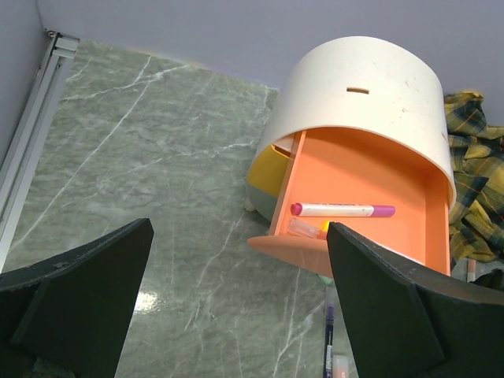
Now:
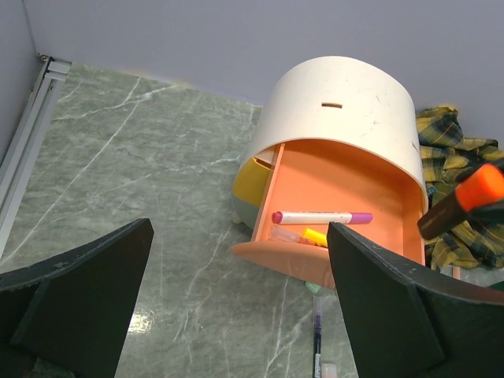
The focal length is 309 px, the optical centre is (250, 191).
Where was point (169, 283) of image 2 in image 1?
[181, 270]
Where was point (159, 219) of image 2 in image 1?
[171, 205]
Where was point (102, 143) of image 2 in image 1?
[112, 125]
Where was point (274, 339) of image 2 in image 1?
[286, 330]
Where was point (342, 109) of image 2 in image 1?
[368, 94]
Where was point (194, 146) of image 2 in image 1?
[207, 130]
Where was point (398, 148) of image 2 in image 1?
[427, 138]
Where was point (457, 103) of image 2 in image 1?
[484, 89]
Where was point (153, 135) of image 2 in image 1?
[165, 117]
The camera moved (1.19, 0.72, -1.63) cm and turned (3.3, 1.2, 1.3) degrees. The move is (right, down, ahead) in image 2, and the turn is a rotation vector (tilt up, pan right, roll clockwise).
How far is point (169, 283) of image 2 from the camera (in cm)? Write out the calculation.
In image 1: (181, 270)
Lens distortion: small
Without the rotation = (181, 270) rotated by (-3.3, -1.2, -1.3) degrees = (175, 291)
Shift in y = 291 - 283 = 8 px, too small to triangulate
Depth: about 42.1 cm
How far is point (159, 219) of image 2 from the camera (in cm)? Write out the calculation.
In image 1: (171, 205)
Lens distortion: small
Without the rotation = (171, 205) rotated by (-3.3, -1.2, -1.3) degrees = (164, 225)
Shift in y = 225 - 219 = 6 px, too small to triangulate
Depth: about 45.9 cm
